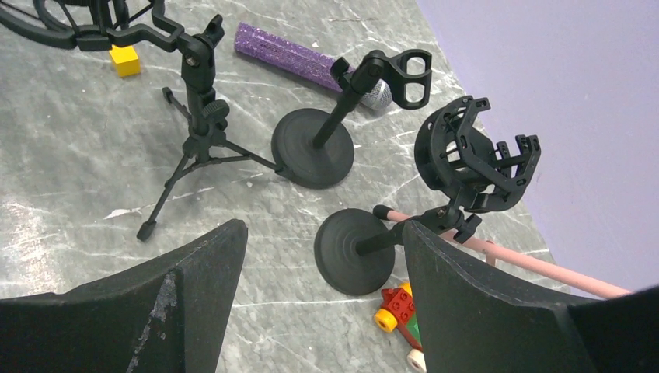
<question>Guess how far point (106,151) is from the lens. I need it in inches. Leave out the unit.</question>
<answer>14.3</answer>
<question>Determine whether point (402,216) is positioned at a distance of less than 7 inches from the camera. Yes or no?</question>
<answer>no</answer>
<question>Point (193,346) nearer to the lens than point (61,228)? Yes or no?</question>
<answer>yes</answer>
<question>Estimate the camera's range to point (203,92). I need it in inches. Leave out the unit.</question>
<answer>10.5</answer>
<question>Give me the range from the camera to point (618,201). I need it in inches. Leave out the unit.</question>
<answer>19.2</answer>
